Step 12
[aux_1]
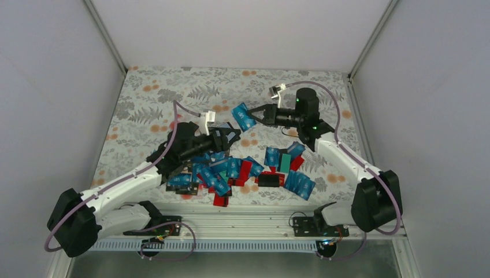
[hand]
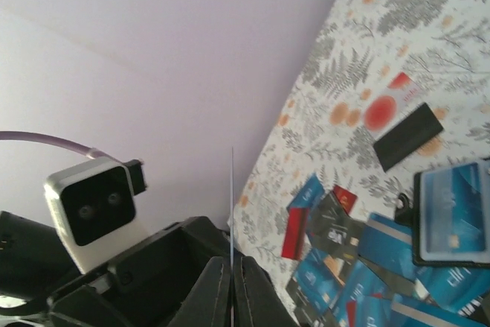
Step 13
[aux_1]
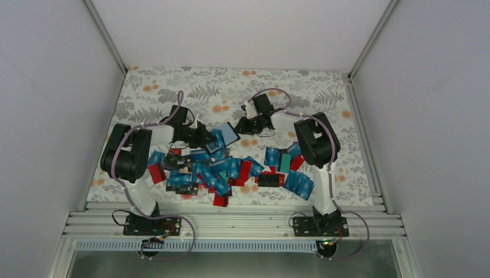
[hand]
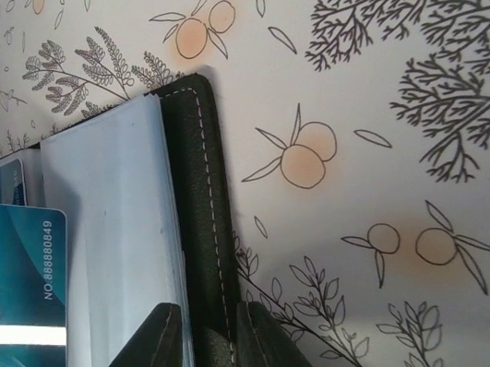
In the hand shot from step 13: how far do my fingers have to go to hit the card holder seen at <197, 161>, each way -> Left: 5 millimetres, up: 33 millimetres, forward: 21 millimetres.
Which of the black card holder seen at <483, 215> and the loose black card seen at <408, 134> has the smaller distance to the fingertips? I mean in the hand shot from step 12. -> The black card holder.
